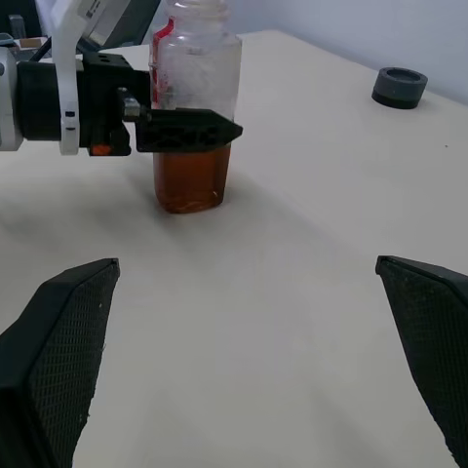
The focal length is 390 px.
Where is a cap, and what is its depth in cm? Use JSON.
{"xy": [401, 87], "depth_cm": 51.0}
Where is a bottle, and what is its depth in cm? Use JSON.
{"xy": [194, 53], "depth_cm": 24.0}
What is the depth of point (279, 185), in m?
0.352
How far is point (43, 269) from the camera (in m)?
0.252
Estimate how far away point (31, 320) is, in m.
0.067
